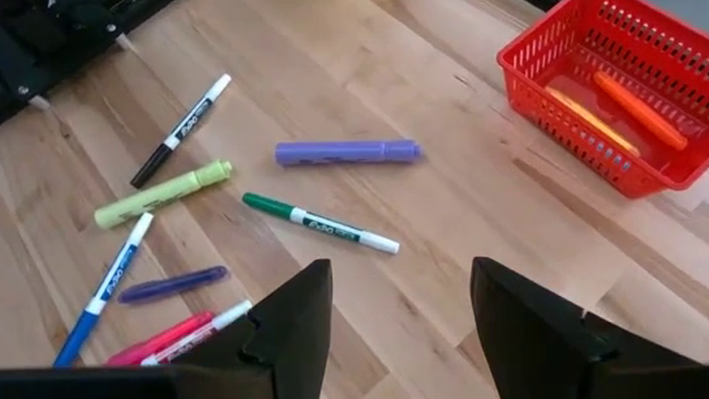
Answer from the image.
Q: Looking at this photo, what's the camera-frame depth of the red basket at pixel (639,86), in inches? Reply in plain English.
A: Seen from the camera, the red basket at pixel (639,86) lies at a depth of 13.3 inches.
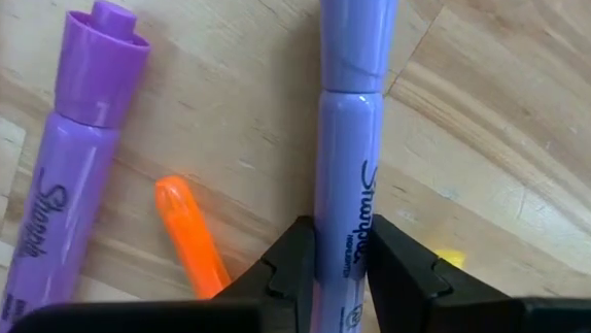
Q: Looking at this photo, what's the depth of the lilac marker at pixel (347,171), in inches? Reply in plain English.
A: Seen from the camera, the lilac marker at pixel (347,171) lies at a depth of 3.2 inches.
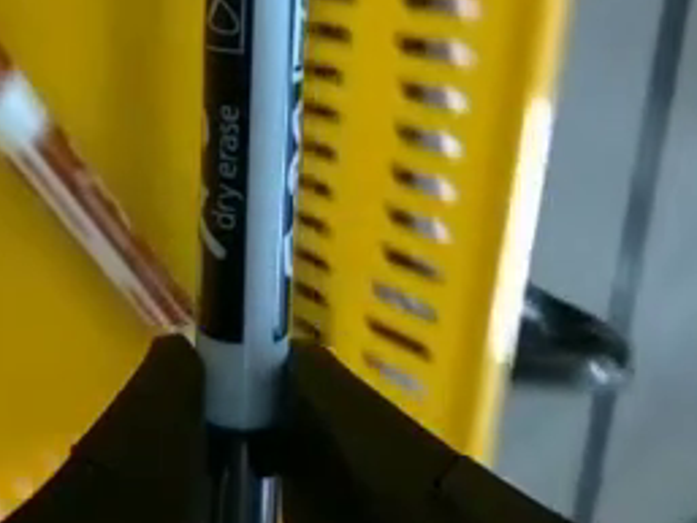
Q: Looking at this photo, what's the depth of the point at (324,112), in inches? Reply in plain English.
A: Seen from the camera, the point at (324,112) lies at a depth of 6.3 inches.
